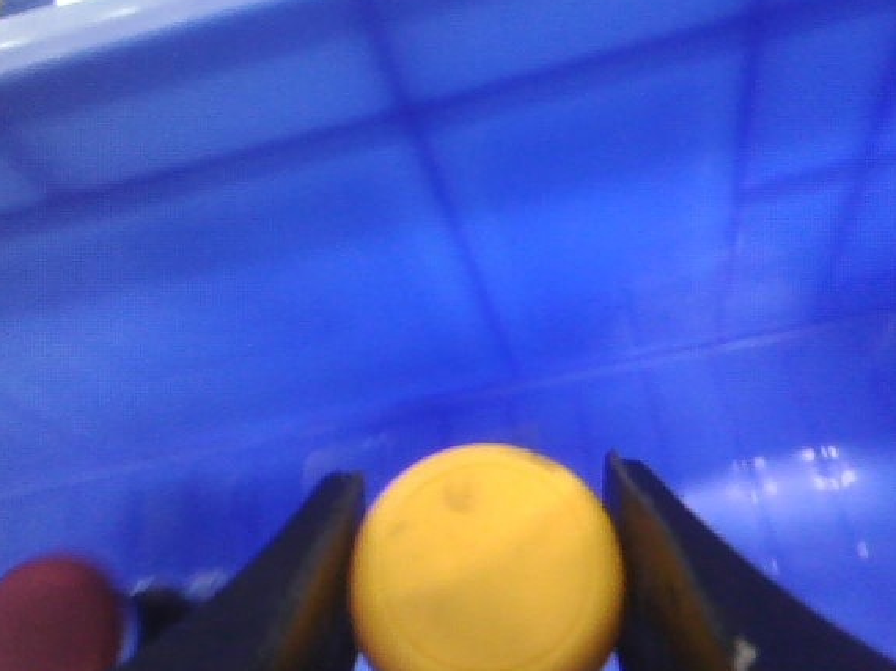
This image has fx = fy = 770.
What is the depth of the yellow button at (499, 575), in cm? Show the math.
Actual span ≈ 3.4 cm
Opposite edges: (351, 575), (623, 575)
Span in the image = 623 − 351 = 272 px
Distance = focal length × actual span / span in the image = 770 × 3.4 / 272 = 9.6 cm
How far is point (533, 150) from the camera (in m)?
0.155
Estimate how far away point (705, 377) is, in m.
0.233
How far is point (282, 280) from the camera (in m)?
0.181
